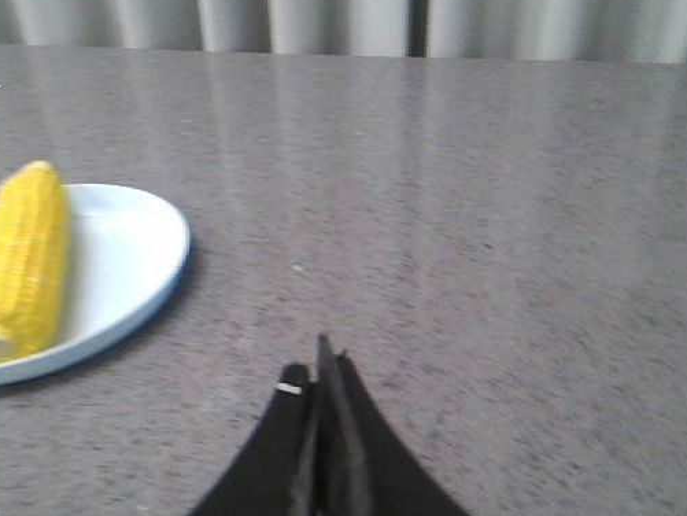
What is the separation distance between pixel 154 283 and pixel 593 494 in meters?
0.249

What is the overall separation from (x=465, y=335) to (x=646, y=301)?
102 mm

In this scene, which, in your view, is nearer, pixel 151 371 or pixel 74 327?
pixel 151 371

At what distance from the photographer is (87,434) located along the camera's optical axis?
1.001 ft

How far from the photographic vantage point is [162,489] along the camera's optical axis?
11.05 inches

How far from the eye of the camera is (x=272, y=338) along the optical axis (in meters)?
0.356

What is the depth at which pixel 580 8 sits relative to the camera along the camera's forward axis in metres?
0.682

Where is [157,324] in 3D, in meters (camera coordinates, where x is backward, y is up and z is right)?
(-0.368, -0.036, -0.102)

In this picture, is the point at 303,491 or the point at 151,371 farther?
the point at 151,371

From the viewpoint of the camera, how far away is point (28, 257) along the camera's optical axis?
0.350m

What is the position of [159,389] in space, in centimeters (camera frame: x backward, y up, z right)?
(-32.7, -6.3, -8.9)

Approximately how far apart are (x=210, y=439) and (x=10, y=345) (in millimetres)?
108

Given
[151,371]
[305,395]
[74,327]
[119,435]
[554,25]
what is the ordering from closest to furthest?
[305,395] → [119,435] → [151,371] → [74,327] → [554,25]

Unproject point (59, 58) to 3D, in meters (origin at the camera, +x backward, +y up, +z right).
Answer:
(-0.771, 0.234, -0.332)

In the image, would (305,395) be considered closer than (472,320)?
Yes

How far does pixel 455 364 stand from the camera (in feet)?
1.106

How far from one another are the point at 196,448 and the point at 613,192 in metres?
0.329

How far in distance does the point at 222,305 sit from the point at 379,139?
9.35 inches

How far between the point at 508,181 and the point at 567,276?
4.55 inches

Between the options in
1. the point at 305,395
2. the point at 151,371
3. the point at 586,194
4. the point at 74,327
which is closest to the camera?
the point at 305,395

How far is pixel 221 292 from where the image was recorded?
390 mm

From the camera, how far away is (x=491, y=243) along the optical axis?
0.424 m

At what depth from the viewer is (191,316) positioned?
1.222 ft
